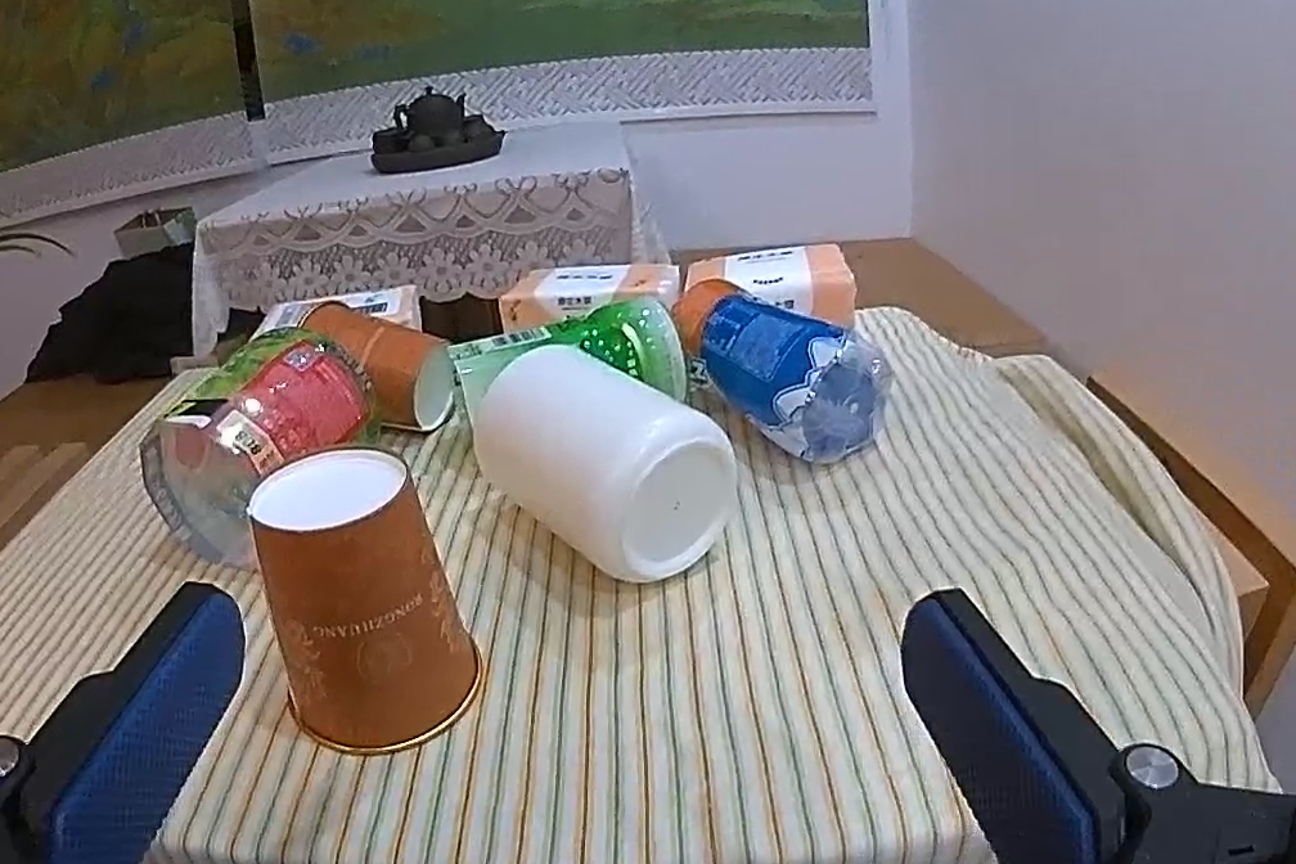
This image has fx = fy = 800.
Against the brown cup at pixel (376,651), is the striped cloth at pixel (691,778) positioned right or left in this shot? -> Right.
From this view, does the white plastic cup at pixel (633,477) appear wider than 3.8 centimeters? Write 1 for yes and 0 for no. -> 1
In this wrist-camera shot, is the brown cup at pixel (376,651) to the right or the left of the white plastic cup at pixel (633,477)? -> Left.
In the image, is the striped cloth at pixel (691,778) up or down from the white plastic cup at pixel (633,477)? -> Down.
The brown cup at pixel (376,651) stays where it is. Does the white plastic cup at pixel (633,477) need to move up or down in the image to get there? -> Down.
